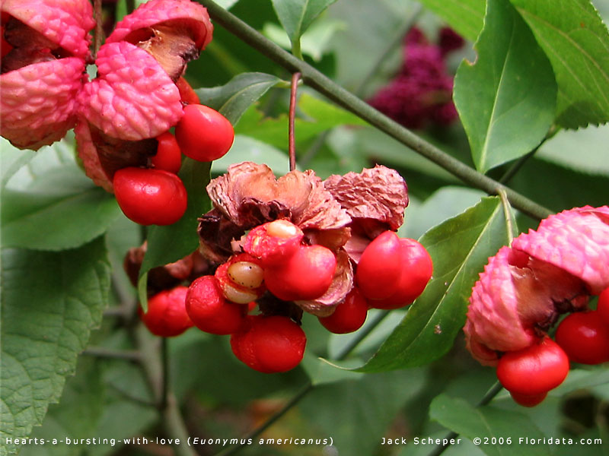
Input: How long does the thin twig located at [292, 121] measure from end to end (cm)? Answer in a sentence.
Output: Based on the photo, the length of the thin twig located at [292, 121] is estimated at 1.0 cm.
Input: Tell me the distance from the viewpoint to the thin twig located at [292, 121]. Report lengths in cm. Answer in a sentence.
Output: The thin twig located at [292, 121] has a depth from the camera of 10.2 cm.
Input: What's the distance between the green stem located at [507, 216] and the green leaf located at [445, 286] (cm)? Answer in a sentence.
Output: The estimated distance from the green leaf located at [445, 286] to the green stem located at [507, 216] is 1.2 cm.
